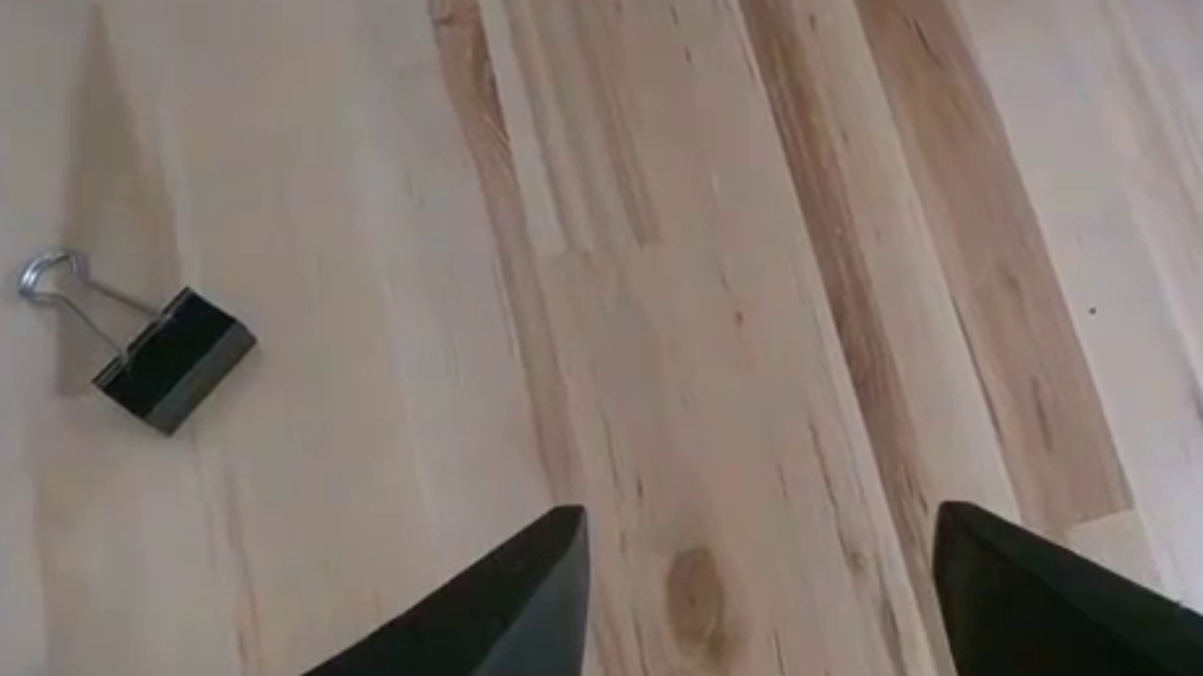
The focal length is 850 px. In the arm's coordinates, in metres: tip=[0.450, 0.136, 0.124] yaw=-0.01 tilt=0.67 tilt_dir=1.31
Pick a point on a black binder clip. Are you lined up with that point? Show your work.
Black binder clip: at (173, 356)
Spot straight below the gripper: (640, 586)
Error right in the image ≈ -0.120 m
Error up in the image ≈ 0.051 m
Image right, in the arm's axes = (cos(yaw), sin(yaw)) = (cos(-0.01), sin(-0.01)) = (1.000, -0.010)
Image up, in the arm's axes = (-sin(yaw), cos(yaw)) = (0.010, 1.000)
Move = error right · image right + error up · image up = -0.120 · (1.000, -0.010) + 0.051 · (0.010, 1.000) = (-0.119, 0.052) m
New position = tip + move = (0.450, 0.136) + (-0.119, 0.052) = (0.331, 0.188) m
Length of the move = √((-0.119)² + 0.052²) = 0.130 m
Lined up (within 0.02 m)? 0.130 ≥ 0.02, so no
